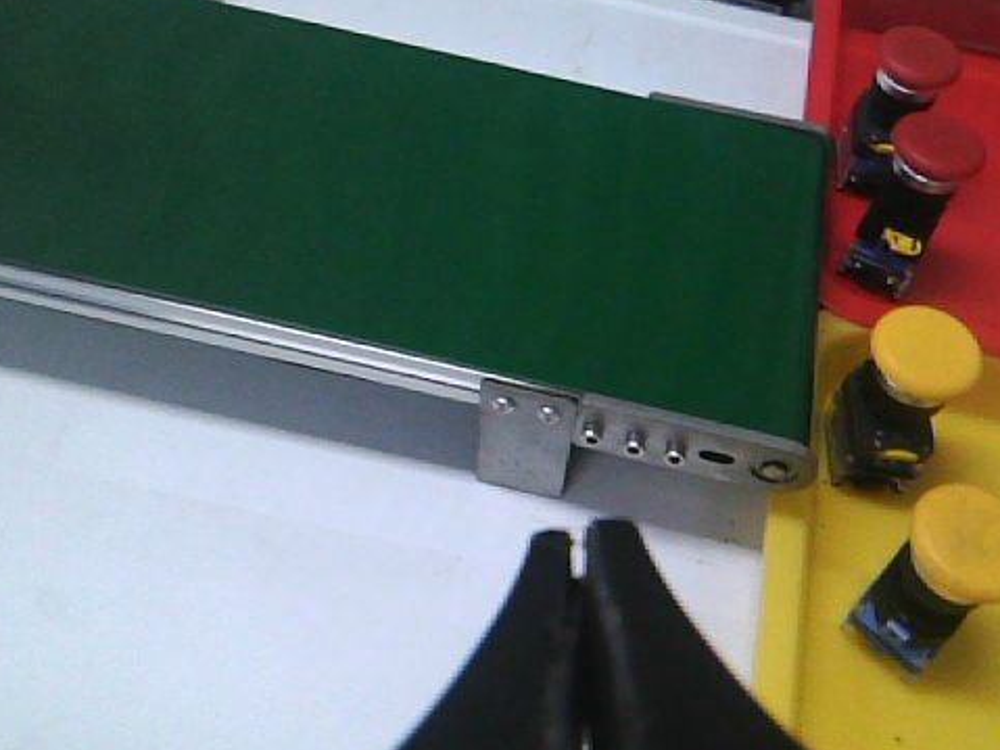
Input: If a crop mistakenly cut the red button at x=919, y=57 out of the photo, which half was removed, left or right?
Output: right
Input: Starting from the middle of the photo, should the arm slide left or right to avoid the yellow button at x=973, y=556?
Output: left
